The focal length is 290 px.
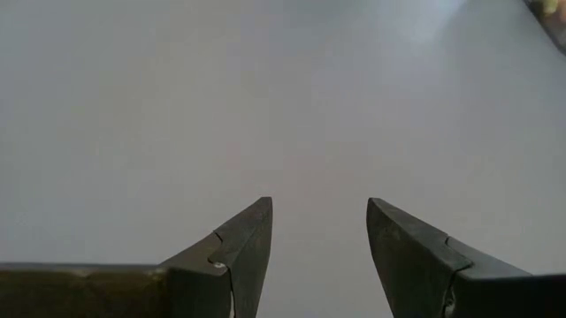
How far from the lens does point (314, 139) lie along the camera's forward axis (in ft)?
0.746

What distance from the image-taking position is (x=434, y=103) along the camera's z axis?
262mm

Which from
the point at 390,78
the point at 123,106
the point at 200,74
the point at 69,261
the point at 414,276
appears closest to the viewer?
the point at 414,276

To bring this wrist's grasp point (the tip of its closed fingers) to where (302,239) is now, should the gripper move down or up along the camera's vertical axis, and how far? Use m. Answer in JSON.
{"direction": "down", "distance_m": 0.033}

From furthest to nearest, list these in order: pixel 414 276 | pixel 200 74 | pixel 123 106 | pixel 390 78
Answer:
1. pixel 390 78
2. pixel 200 74
3. pixel 123 106
4. pixel 414 276

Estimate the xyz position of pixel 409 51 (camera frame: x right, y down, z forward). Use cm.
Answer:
(12.5, -11.2, 28.7)

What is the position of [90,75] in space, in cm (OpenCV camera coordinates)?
(-15.3, -6.8, 22.3)

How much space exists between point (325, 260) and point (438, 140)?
14.5cm

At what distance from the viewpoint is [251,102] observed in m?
0.233

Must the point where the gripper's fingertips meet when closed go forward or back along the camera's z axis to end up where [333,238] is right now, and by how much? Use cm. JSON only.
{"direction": "forward", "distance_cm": 8.7}

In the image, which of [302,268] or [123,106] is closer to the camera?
[302,268]

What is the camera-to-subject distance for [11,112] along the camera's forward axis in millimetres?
201

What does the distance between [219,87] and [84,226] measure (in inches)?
5.40

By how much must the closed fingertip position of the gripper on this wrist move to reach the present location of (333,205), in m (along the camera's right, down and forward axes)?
(0.025, 0.012, 0.097)

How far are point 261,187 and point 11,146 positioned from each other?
0.559 ft

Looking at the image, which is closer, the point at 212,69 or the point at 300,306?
the point at 300,306

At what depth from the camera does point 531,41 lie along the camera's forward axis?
1.064 ft

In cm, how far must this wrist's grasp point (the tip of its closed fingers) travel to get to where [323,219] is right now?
9.5

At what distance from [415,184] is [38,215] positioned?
0.260 m

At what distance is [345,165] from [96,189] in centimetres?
17.5

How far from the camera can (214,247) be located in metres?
0.067

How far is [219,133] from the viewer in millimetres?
218

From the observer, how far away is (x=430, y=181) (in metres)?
0.226

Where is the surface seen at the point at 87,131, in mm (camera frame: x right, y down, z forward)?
(-142, -22, 203)

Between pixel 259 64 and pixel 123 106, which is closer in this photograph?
pixel 123 106

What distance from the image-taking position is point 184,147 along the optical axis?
209 mm

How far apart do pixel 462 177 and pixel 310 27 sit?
19.5 cm
